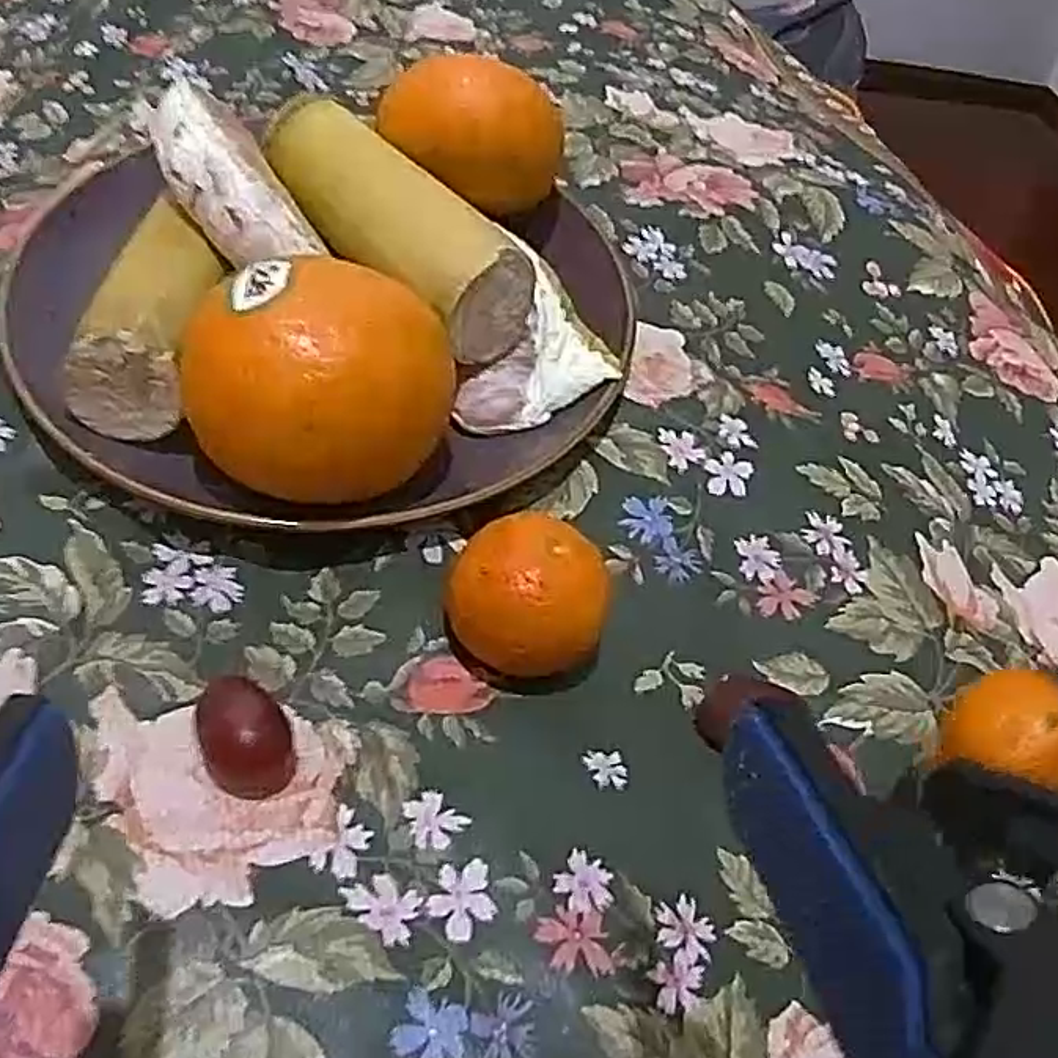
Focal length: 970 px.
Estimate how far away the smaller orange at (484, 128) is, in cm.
31.3
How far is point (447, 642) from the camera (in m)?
0.223
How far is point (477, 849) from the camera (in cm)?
18.4
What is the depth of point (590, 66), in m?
0.455
